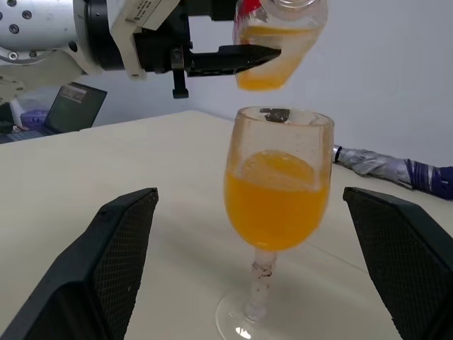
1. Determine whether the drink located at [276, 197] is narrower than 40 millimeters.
no
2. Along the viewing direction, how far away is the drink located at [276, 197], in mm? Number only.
178
